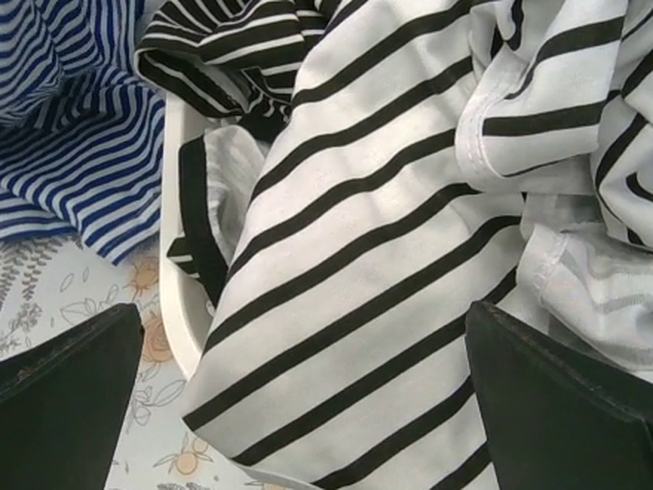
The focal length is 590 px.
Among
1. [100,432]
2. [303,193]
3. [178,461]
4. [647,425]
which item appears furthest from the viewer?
[178,461]

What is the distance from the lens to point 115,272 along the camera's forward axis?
33.5 cm

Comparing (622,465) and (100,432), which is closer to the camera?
(622,465)

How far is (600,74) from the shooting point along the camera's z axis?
0.138 m

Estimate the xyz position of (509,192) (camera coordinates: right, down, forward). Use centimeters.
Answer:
(5.4, -1.5, 17.2)

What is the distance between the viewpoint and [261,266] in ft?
0.595

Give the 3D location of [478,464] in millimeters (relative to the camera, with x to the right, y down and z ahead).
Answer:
(43, 62, 167)

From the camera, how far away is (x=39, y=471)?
9.2cm

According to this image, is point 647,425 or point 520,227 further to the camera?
point 520,227

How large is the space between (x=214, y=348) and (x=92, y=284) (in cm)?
19.0

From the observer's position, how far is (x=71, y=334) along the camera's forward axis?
115 millimetres

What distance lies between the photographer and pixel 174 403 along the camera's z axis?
299 millimetres

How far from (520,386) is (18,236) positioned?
12.85 inches

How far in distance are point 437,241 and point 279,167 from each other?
0.056 m

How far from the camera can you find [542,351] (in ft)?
0.352

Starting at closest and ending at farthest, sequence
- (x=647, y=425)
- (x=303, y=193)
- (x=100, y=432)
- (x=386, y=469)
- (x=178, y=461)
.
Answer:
(x=647, y=425), (x=100, y=432), (x=386, y=469), (x=303, y=193), (x=178, y=461)

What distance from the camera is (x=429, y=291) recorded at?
7.00 inches

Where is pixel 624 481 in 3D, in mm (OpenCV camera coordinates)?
(38, 30, 76)

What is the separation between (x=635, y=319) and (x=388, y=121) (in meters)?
0.094

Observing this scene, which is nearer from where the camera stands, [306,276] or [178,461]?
[306,276]

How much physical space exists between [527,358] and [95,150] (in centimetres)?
30.2

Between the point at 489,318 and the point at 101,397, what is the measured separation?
8.5 cm

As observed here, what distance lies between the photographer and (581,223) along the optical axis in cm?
17.7
